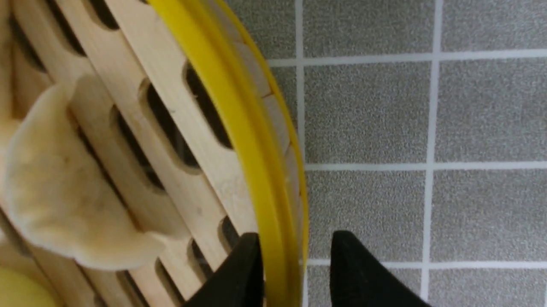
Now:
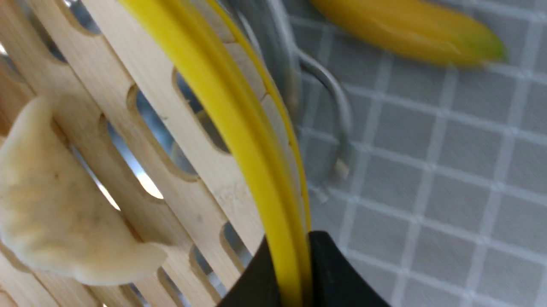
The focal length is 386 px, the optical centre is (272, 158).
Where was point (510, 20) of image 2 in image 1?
out of view
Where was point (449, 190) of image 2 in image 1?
out of view
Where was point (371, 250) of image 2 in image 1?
out of view
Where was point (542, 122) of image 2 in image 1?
out of view
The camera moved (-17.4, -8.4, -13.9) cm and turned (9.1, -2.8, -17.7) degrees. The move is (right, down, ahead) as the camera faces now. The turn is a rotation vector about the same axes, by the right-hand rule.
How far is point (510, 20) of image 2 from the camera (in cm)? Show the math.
Match in image 1: out of view, so can't triangulate
Depth ≈ 24.8 cm
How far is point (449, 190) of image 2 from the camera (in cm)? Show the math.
Match in image 1: out of view, so can't triangulate
Depth ≈ 25.5 cm
